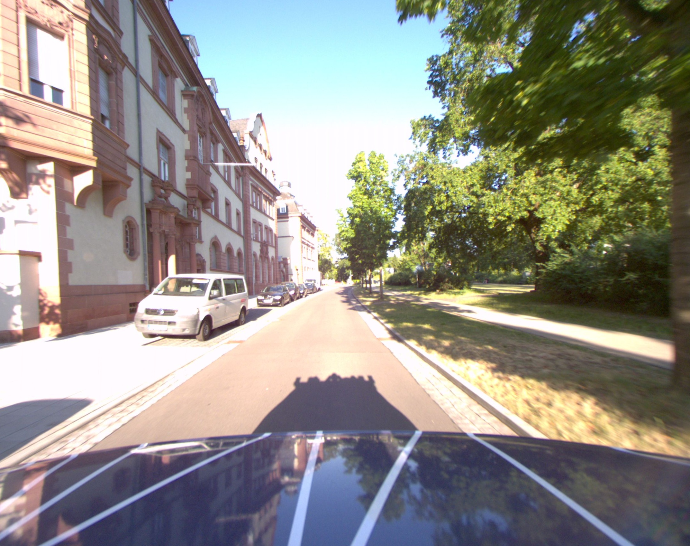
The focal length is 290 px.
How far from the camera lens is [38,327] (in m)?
7.55

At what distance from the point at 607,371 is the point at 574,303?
541cm

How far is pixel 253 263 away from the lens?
3276 centimetres

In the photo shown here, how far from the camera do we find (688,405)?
9.06 feet

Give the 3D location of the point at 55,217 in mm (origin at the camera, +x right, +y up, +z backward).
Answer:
(-8509, 1635, -7900)

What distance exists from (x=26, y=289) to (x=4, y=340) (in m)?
1.40

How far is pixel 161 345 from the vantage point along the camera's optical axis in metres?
8.08

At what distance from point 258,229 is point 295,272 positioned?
21.2 meters

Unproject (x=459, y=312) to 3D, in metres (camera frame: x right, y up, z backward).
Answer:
(6.95, -2.47, -18.84)

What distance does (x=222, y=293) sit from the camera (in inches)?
366

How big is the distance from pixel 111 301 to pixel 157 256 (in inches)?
135

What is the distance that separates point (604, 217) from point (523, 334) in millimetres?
6356

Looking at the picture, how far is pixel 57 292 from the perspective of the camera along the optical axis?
7.81m

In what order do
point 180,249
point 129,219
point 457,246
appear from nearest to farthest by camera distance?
1. point 129,219
2. point 180,249
3. point 457,246

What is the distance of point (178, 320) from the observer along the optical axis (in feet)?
24.2

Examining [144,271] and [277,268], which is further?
[277,268]

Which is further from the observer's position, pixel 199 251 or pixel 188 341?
pixel 199 251

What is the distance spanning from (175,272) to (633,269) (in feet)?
55.6

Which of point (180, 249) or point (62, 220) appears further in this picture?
point (180, 249)

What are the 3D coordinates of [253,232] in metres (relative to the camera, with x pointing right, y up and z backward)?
(-11.20, 4.81, -34.51)

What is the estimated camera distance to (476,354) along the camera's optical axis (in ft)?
28.0

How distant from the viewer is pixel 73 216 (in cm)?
858

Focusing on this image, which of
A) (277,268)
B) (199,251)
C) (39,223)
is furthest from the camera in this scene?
(277,268)
